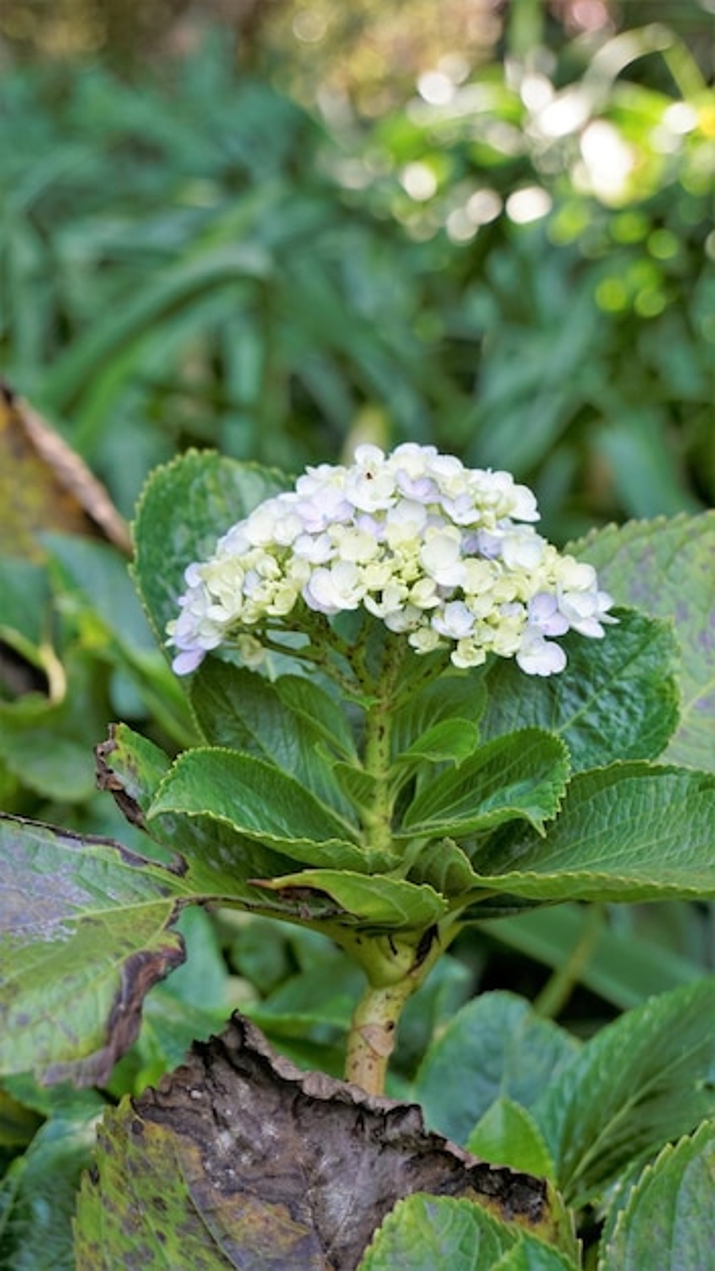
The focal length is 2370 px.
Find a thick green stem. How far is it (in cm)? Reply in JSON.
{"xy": [386, 997], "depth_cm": 74.0}
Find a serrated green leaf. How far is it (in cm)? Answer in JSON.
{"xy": [258, 807], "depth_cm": 70.7}
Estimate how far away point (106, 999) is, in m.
0.647
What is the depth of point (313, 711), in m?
0.742
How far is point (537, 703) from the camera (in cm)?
76.9
